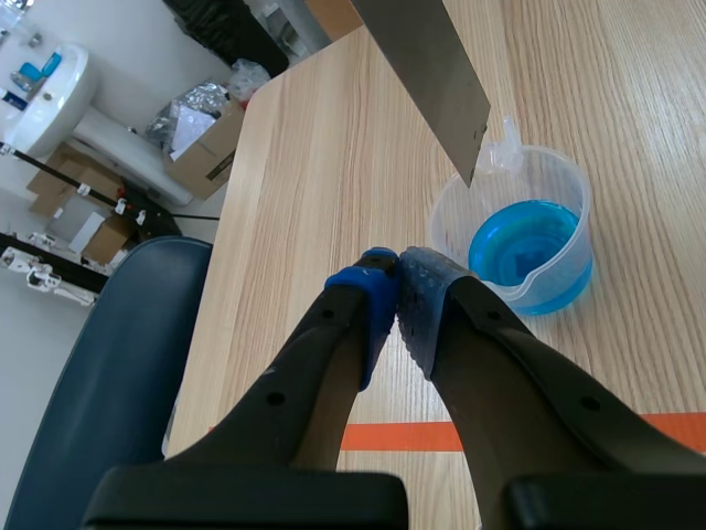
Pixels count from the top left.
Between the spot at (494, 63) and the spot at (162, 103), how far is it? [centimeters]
211.3 cm
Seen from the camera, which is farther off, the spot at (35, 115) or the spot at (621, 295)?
the spot at (35, 115)
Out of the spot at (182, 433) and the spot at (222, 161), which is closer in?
the spot at (182, 433)
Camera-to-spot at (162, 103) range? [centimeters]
212.2 cm
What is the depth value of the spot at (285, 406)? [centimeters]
6.7 cm
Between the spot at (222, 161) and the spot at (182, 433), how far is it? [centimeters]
180.7 cm
